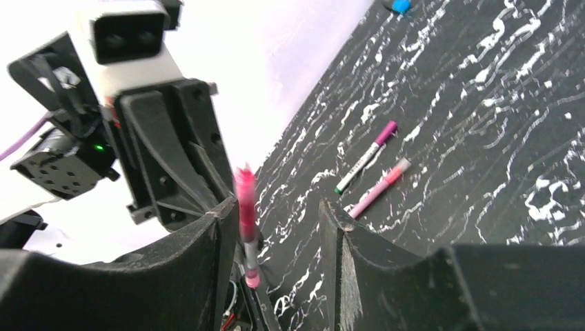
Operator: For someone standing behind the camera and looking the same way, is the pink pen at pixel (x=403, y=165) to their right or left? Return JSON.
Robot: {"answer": "right"}
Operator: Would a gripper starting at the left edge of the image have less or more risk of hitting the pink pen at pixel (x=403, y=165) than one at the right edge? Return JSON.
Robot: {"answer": "less"}
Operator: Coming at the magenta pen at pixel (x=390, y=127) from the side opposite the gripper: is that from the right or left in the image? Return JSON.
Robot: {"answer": "right"}
